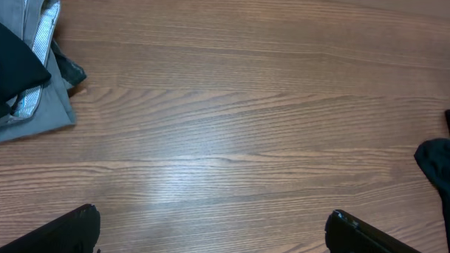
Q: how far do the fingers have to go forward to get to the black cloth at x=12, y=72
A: Around 8.7 inches.
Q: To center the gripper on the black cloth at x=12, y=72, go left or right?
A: Left.
